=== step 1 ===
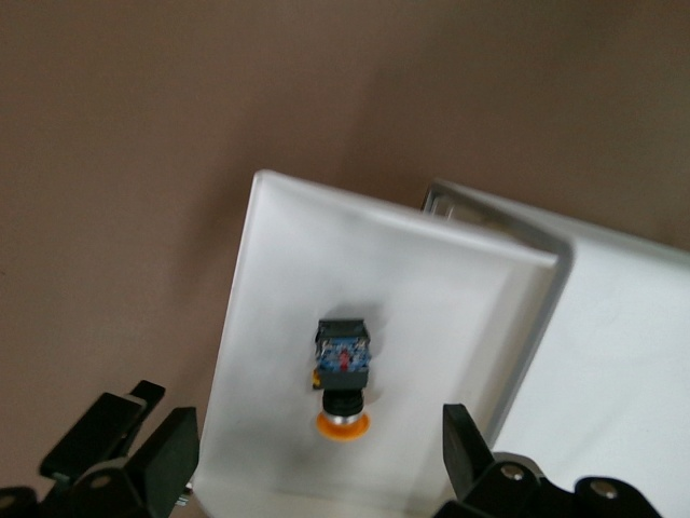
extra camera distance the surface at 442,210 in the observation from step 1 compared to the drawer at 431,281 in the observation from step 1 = 5.6 inches
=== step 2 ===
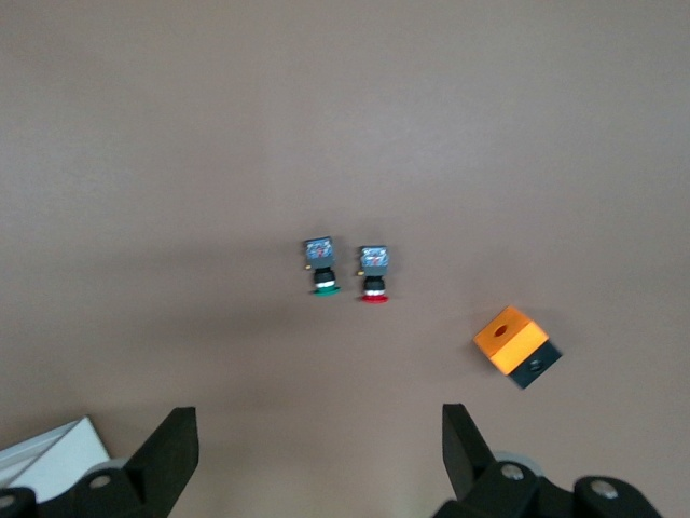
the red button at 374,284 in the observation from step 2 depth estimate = 22.4 inches
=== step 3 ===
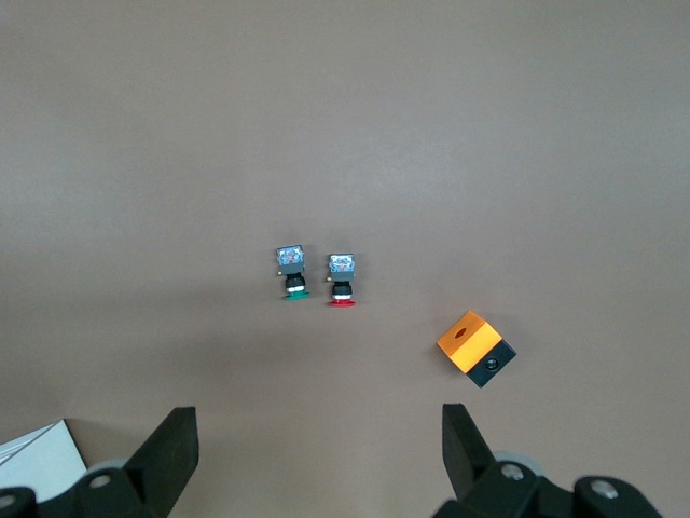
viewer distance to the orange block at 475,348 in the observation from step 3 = 22.4 inches
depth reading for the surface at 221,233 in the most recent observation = 24.4 inches
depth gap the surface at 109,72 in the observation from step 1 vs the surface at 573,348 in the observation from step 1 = 7.2 inches
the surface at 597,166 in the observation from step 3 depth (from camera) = 24.5 inches
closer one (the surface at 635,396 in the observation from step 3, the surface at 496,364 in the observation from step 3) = the surface at 496,364 in the observation from step 3
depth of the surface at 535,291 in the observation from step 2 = 23.5 inches
